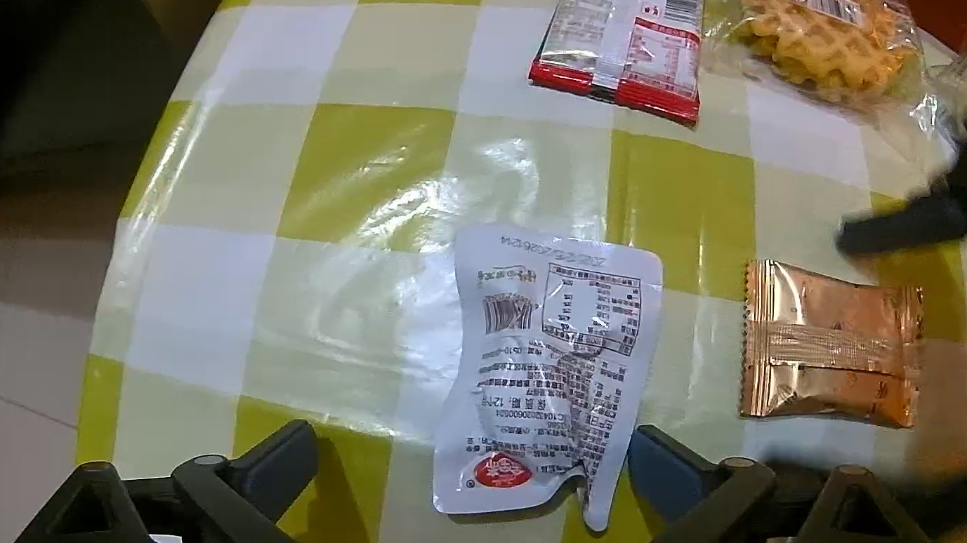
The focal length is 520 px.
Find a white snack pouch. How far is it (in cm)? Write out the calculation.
Pixel: (540, 370)
Opposite edges: (530, 509), (561, 237)
Apparent size = √((561 − 530)² + (509 − 237)²) = 274 px
True size ≈ 8.4 cm
Depth = focal length × true size / apparent size = 520 × 8.4 / 274 = 15.9 cm
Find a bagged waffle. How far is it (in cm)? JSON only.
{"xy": [819, 22], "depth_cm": 15.2}
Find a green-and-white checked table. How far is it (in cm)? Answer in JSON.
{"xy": [349, 161], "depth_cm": 17.4}
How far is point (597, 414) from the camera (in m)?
0.14
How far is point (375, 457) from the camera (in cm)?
15.3
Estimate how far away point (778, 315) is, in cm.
15.2
